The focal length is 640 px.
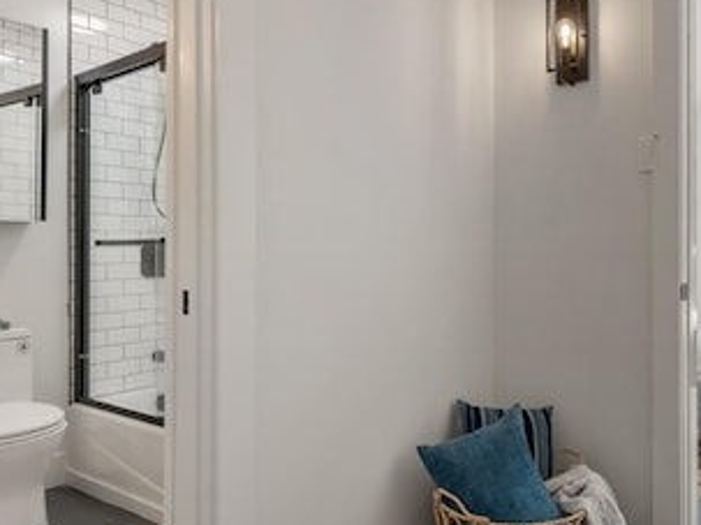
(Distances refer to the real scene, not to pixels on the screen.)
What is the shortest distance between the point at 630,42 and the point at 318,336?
56.9 inches

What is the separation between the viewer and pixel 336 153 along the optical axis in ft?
6.24

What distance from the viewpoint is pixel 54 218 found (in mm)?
3270

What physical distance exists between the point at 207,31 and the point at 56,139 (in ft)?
6.28

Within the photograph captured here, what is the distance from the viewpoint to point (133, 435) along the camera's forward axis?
114 inches

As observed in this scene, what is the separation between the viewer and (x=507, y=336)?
2457 mm

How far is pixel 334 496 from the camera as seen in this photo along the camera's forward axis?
6.21 ft

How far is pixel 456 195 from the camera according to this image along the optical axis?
7.66 feet

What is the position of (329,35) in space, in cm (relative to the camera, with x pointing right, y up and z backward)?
(-4, 65, -189)

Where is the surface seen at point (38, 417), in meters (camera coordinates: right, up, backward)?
(-1.14, -0.59, -2.68)

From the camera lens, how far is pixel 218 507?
62.7 inches

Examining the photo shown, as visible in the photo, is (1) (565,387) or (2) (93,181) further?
(2) (93,181)

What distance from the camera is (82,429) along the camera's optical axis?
3206 mm

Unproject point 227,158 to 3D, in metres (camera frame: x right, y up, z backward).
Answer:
(-0.27, 0.25, -1.61)

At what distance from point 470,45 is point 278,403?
1.50 meters

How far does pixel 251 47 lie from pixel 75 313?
2083mm

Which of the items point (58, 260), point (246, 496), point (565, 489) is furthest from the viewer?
point (58, 260)

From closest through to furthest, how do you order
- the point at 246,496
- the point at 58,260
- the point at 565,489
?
the point at 246,496, the point at 565,489, the point at 58,260

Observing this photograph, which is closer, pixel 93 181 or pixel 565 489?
pixel 565 489

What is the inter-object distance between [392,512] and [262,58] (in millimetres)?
1429

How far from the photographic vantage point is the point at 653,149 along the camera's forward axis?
199 centimetres

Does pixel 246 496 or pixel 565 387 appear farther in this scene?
pixel 565 387

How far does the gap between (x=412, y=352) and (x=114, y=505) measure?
1.63 metres
